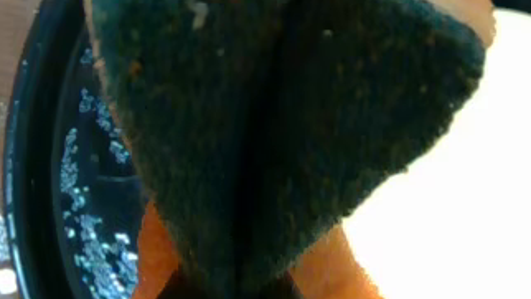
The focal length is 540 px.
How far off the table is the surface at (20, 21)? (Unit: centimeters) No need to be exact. 0 cm
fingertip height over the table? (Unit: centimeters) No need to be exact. 16 cm
